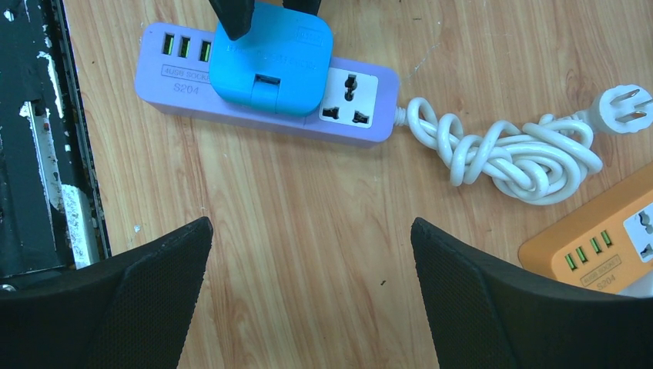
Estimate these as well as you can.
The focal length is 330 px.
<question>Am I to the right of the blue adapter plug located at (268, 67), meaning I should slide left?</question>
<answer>yes</answer>
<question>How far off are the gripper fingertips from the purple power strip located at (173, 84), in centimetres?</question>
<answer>It's 12.2 centimetres.</answer>
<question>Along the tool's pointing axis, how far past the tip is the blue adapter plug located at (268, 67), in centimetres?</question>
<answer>8.8 centimetres forward.</answer>
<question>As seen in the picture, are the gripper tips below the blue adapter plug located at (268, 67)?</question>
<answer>Yes.</answer>
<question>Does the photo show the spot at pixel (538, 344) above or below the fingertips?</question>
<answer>In the photo, the spot at pixel (538, 344) is below the fingertips.</answer>
